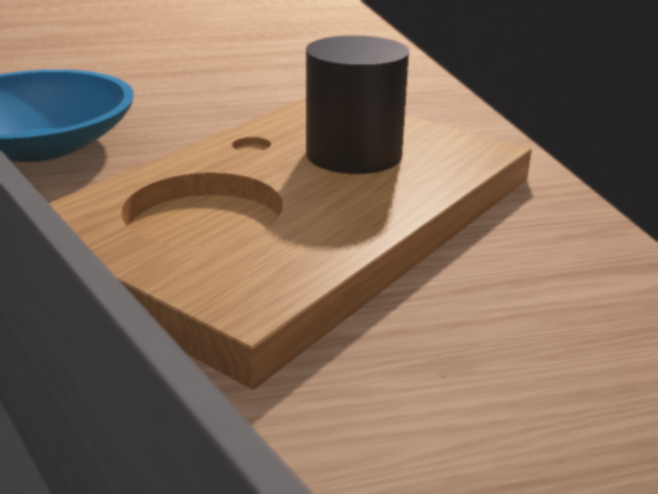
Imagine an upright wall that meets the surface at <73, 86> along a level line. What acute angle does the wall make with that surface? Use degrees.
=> 40°
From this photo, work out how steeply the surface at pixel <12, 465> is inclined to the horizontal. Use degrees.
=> 0°
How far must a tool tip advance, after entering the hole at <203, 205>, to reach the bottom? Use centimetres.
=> 1 centimeter
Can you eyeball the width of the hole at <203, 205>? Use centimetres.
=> 5 centimeters
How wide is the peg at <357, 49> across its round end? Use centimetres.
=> 4 centimeters
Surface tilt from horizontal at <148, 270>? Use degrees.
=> 0°
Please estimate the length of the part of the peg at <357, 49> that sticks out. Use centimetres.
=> 4 centimeters
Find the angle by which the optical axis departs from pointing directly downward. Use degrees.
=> 60°
